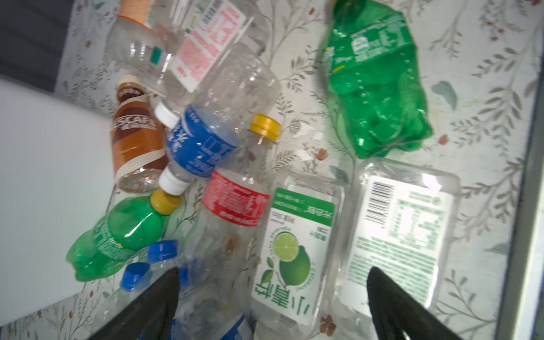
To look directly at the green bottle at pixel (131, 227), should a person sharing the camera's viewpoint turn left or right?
left
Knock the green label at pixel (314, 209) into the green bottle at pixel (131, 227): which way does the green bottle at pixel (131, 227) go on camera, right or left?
left
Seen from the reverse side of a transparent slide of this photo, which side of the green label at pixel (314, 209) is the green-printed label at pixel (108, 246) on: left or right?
right
